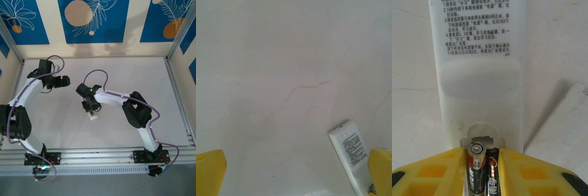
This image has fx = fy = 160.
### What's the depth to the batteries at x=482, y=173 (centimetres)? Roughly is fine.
About 9 centimeters.

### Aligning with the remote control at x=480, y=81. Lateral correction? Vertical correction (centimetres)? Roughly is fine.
0 centimeters to the left, 4 centimeters up.

